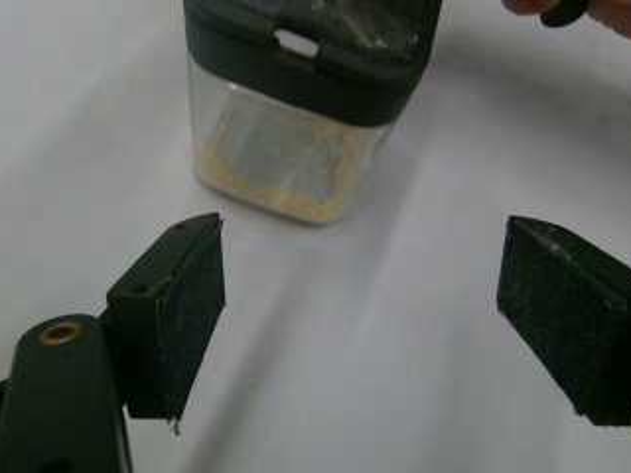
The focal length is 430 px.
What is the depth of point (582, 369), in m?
0.070
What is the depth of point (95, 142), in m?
0.187
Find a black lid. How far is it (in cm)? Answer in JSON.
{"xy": [351, 83], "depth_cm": 11.8}
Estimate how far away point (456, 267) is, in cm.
19.7
